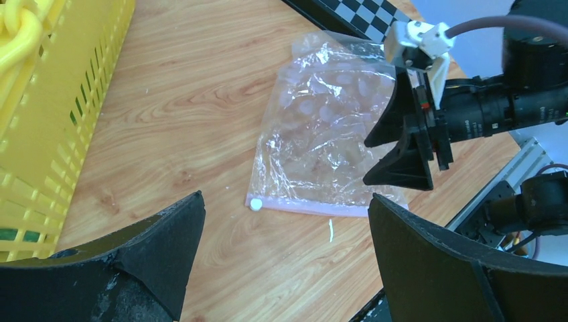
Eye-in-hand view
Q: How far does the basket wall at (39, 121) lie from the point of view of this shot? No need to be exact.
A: approx. 20 centimeters
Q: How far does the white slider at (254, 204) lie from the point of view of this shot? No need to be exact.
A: approx. 39 centimeters
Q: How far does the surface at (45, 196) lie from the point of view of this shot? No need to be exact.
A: approx. 24 centimeters
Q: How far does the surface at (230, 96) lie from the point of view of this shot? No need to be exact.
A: approx. 44 centimeters
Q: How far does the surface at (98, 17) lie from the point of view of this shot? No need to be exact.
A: approx. 27 centimeters
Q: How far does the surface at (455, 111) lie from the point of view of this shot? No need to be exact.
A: approx. 28 centimeters
